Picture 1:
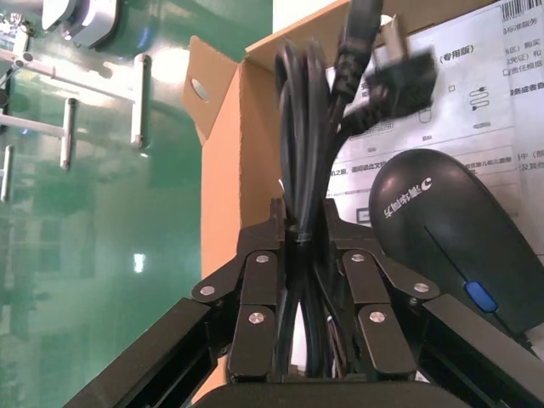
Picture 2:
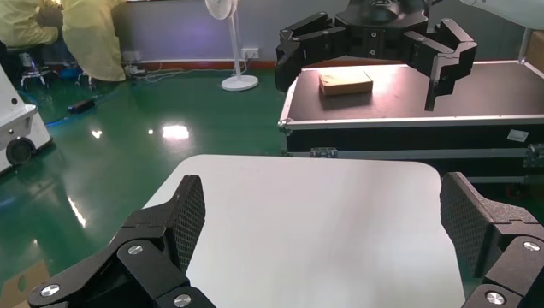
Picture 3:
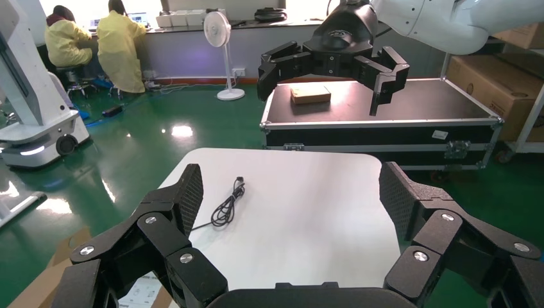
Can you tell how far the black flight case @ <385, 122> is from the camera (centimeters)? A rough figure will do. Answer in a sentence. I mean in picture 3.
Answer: The range from the camera to the black flight case @ <385, 122> is 151 cm.
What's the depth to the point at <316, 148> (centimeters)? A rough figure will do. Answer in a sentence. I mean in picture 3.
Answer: The point at <316, 148> has a depth from the camera of 164 cm.
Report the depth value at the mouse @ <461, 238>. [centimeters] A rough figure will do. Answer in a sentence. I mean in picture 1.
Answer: The mouse @ <461, 238> lies at roughly 17 cm from the camera.
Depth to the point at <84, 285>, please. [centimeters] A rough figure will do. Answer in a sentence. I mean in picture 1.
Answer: From where the picture was taken, the point at <84, 285> is about 201 cm away.
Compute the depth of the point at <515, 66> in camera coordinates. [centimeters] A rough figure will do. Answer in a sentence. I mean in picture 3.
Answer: Looking through the camera, the point at <515, 66> is about 218 cm away.
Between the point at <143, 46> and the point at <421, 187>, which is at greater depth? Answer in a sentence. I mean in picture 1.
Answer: From the camera's viewpoint, the farther of the point at <143, 46> and the point at <421, 187> is the point at <143, 46>.
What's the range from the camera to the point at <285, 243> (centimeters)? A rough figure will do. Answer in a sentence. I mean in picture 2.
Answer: The estimated depth of the point at <285, 243> from the camera is 60 cm.
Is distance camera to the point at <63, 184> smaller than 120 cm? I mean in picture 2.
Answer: No
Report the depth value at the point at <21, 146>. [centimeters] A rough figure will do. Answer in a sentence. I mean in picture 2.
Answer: The distance between the lens and the point at <21, 146> is 244 cm.
